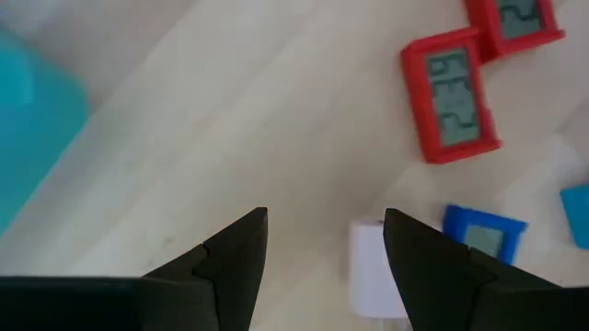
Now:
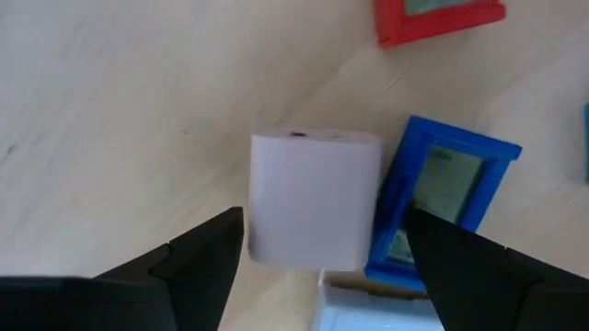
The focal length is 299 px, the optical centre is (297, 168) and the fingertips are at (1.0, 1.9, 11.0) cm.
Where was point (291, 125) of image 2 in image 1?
[370, 214]
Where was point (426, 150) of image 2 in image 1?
[465, 228]
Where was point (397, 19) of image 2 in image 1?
[436, 149]
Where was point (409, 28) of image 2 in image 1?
[443, 155]
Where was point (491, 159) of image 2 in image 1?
[509, 232]
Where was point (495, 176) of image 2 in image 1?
[513, 243]
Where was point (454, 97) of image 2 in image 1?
[475, 191]
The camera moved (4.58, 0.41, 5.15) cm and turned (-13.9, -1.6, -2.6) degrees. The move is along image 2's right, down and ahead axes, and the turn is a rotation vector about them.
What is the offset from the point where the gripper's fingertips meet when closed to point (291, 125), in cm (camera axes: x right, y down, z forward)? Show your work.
In image 1: (370, 214)
Lens distortion: small
Without the rotation = (370, 214) rotated by (13.9, 1.6, 2.6) degrees = (378, 145)
Shift in x = 378 - 291 = 87 px
Pixels from centre = 378 - 297 = 81 px
Depth = (focal length × move right - pixels from centre × move ahead) / shift = (299 × 4.58 - 81 × 5.15) / 87 = (1369.42 - 417.15) / 87 = 952.27 / 87 = 10.9 cm
Right of the camera = (x - centre x) × depth / focal length = (291 - 297) × 10.9 / 299 = -0.2 cm
Down from the camera = (y - centre y) × depth / focal length = (125 - 168) × 10.9 / 299 = -1.6 cm
Offset = (right, down, depth) - fingertips = (-0.2, -1.6, 10.9) - (1.0, 1.9, 11.0) = (-1.2, -3.5, -0.1) cm
Between the fingers? no
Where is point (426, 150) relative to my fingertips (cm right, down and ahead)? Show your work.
In image 1: (465, 228)
Lens distortion: small
Without the rotation = (465, 228) rotated by (13.9, 1.6, 2.6) degrees = (471, 163)
Shift in x = 471 - 426 = 45 px
Pixels from centre = 471 - 297 = 174 px
Depth = (focal length × move right - pixels from centre × move ahead) / shift = (299 × 4.58 - 174 × 5.15) / 45 = (1369.42 - 896.1) / 45 = 473.32 / 45 = 10.5 cm
Right of the camera = (x - centre x) × depth / focal length = (426 - 297) × 10.5 / 299 = 4.5 cm
Down from the camera = (y - centre y) × depth / focal length = (150 - 168) × 10.5 / 299 = -0.6 cm
Offset = (right, down, depth) - fingertips = (4.5, -0.6, 10.5) - (1.0, 1.9, 11.0) = (3.5, -2.5, -0.5) cm
Between the fingers? no
